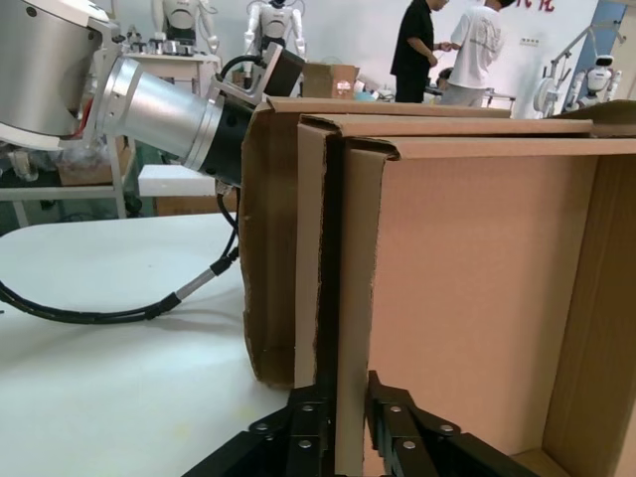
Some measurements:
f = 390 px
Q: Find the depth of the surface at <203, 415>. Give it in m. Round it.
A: 0.32 metres
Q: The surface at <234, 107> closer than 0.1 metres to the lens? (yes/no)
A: No
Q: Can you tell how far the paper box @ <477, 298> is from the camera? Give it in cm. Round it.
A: 24 centimetres
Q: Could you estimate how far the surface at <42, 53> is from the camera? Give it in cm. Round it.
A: 28 centimetres
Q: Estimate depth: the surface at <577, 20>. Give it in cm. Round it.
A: 472 centimetres
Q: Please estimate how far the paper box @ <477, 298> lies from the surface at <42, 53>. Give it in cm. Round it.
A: 35 centimetres
